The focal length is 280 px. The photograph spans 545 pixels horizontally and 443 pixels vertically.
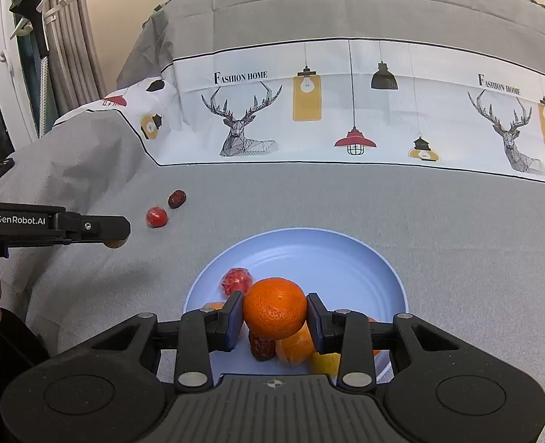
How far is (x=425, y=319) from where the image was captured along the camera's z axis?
0.737 ft

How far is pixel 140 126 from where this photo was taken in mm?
531

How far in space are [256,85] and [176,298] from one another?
508mm

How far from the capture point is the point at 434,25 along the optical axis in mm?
437

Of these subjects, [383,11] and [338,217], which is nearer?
[338,217]

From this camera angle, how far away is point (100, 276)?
323 millimetres

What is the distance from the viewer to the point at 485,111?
45.3 centimetres

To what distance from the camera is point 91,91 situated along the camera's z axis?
0.85 m

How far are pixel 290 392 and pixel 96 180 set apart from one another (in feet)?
1.70

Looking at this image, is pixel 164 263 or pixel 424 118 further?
pixel 424 118

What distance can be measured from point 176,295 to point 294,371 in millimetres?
156

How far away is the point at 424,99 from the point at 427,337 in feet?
1.90

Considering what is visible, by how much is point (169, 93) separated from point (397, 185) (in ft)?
1.90

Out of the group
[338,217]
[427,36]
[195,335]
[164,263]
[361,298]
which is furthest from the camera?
[427,36]

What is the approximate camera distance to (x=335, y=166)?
0.48m

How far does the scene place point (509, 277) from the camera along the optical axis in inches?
9.22

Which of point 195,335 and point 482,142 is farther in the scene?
point 482,142

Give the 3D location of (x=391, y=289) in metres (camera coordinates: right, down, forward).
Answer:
(0.111, 0.062, 0.238)

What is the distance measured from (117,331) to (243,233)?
0.29 m

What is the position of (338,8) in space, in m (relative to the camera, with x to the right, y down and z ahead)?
(0.147, -0.487, 0.486)

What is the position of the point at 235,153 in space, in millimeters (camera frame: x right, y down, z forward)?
(-78, -141, 565)

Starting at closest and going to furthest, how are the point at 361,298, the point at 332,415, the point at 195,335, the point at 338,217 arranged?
the point at 332,415
the point at 195,335
the point at 361,298
the point at 338,217

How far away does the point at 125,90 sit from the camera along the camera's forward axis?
578mm
